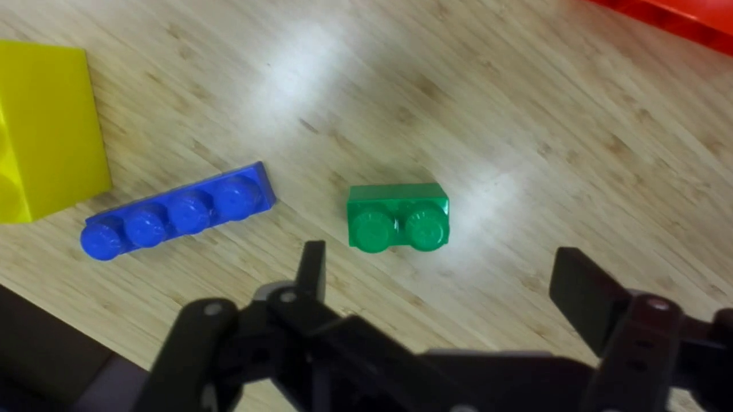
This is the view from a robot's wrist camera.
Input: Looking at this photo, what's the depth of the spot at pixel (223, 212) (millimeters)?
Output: 273 mm.
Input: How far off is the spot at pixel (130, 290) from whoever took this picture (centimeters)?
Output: 33.0 cm.
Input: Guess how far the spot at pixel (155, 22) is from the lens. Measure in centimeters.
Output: 27.0 cm.
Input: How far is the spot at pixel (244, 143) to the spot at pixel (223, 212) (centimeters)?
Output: 5.2 cm.
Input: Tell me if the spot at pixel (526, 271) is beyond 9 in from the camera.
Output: Yes.
